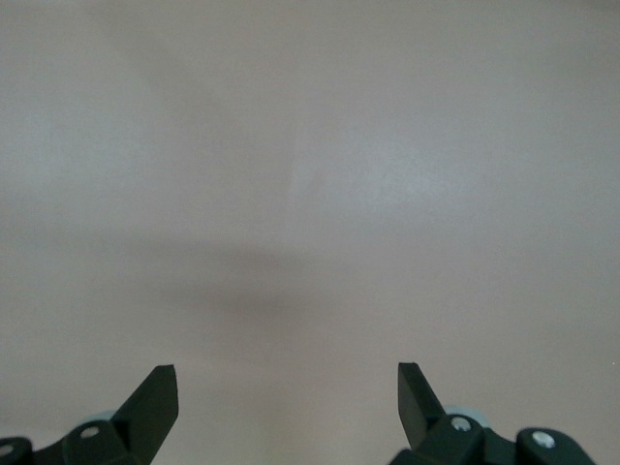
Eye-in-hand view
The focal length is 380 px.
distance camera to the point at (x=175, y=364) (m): 0.664
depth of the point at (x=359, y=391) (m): 0.648
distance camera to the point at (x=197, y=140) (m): 0.627
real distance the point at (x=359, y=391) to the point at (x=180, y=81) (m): 0.608
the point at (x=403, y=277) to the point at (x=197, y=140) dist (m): 0.414
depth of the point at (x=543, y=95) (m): 0.586
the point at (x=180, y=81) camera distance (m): 0.620
